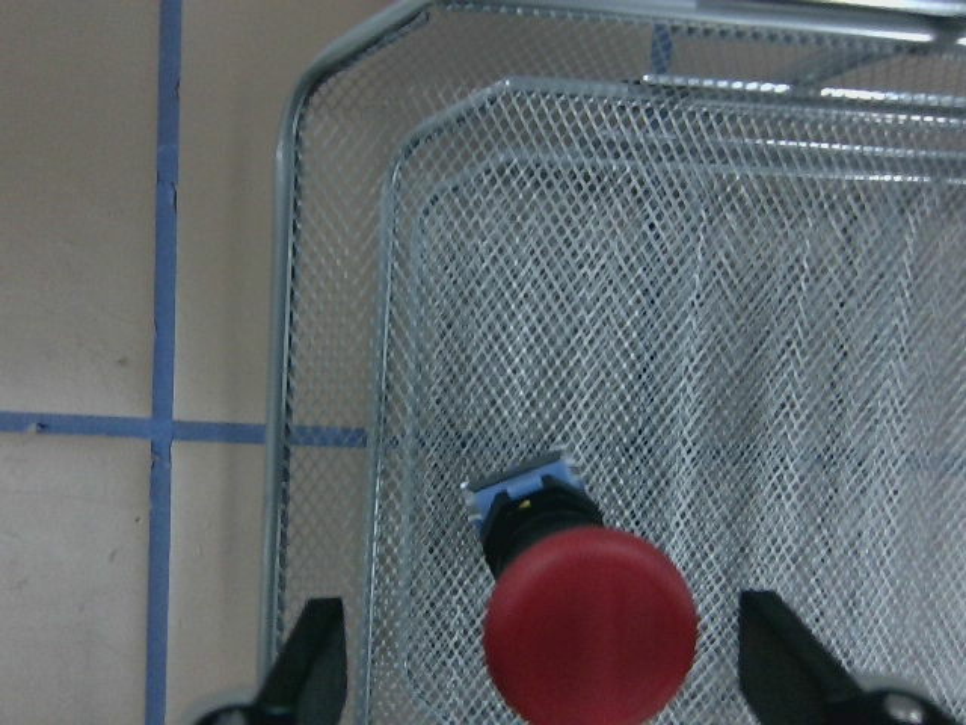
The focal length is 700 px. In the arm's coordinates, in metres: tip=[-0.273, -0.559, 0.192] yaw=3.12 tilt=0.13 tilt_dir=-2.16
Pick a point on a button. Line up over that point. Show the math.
Button: pixel (593, 621)
Going straight down, the gripper lands at: (537, 615)
Gap right in the image ≈ 0.005 m
Gap up in the image ≈ 0.012 m
Image right, in the arm's axes = (cos(yaw), sin(yaw)) = (cos(3.12), sin(3.12)) = (-1.000, 0.022)
Image up, in the arm's axes = (-sin(yaw), cos(yaw)) = (-0.022, -1.000)
Move = gap right × image right + gap up × image up = 0.005 × (-1.000, 0.022) + 0.012 × (-0.022, -1.000) = (-0.005, -0.012) m
Goal = tip + move = (-0.273, -0.559) + (-0.005, -0.012) = (-0.278, -0.571) m
Distance to move = √((-0.005)² + (-0.012)²) = 0.013 m
Already lined up (within 0.02 m)? 0.013 < 0.02, so yes
